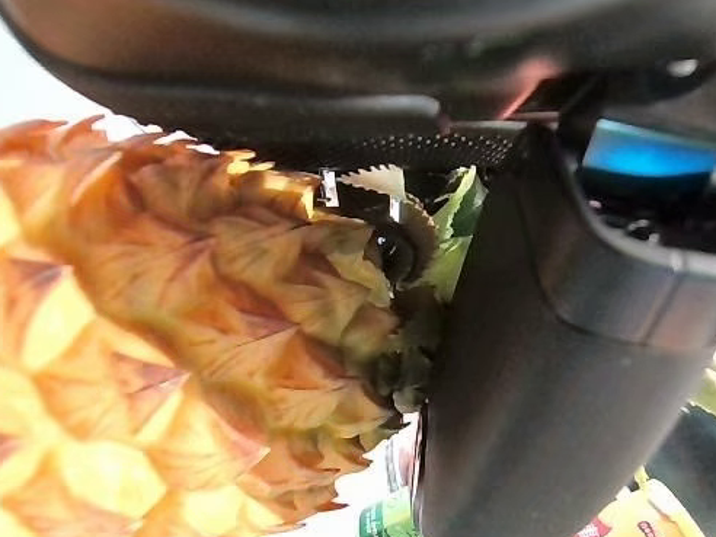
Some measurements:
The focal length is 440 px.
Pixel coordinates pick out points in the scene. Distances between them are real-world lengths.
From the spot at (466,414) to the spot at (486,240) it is 1.0 inches.
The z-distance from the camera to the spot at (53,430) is 2.4 inches.
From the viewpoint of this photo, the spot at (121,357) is 2.5 inches away.
